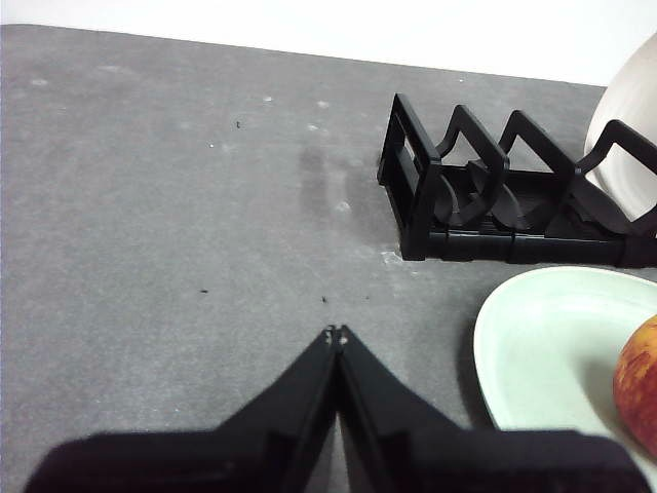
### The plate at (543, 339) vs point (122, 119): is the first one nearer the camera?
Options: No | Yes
Yes

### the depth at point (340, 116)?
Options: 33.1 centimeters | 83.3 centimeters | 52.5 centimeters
52.5 centimeters

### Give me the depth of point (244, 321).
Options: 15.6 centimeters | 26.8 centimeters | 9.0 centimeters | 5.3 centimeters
26.8 centimeters

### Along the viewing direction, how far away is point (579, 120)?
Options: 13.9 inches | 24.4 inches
24.4 inches

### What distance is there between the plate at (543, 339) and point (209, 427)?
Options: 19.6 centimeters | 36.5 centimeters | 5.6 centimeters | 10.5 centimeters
19.6 centimeters

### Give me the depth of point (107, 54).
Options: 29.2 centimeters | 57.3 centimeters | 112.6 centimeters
57.3 centimeters

